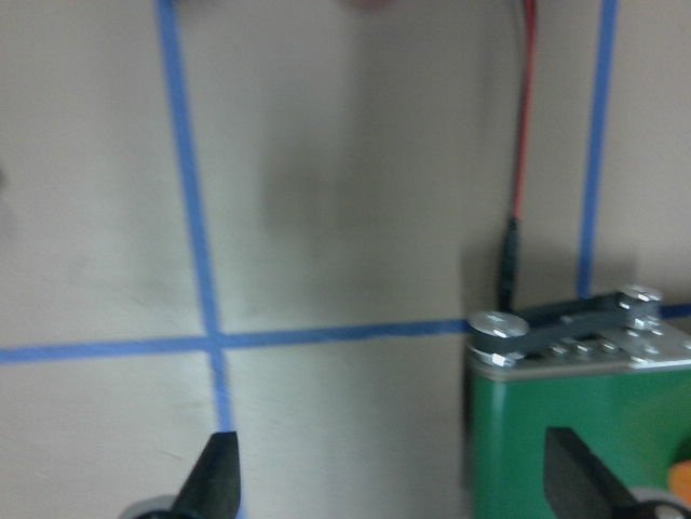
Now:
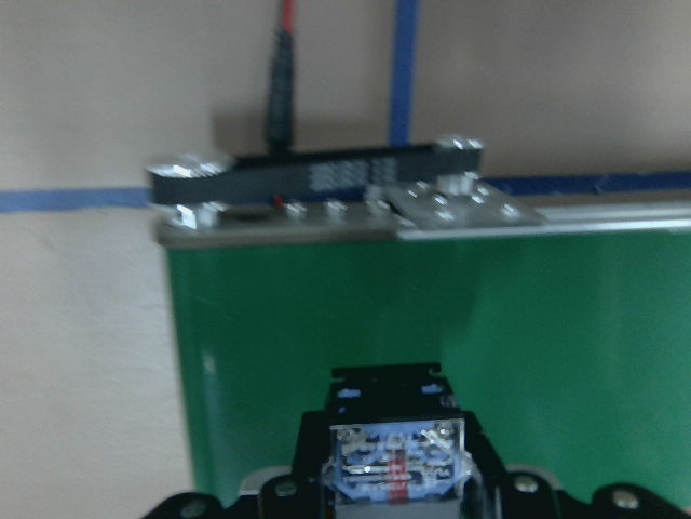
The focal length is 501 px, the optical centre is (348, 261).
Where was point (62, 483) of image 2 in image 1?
out of view
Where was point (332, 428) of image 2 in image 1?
moved
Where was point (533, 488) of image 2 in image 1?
on the gripper
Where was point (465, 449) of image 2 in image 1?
on the gripper
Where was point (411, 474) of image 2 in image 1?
out of view
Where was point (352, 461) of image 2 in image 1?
out of view
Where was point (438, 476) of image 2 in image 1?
out of view
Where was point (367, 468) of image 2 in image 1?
out of view
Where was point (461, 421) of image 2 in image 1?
on the gripper
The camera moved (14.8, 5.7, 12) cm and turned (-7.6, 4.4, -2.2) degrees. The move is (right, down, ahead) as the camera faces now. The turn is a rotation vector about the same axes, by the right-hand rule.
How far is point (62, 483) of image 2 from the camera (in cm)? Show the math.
Same point in image 1: out of view, so can't triangulate
Depth: about 27.7 cm
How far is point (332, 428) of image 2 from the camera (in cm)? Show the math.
Same point in image 1: it moved, so can't triangulate
Depth: about 13.9 cm
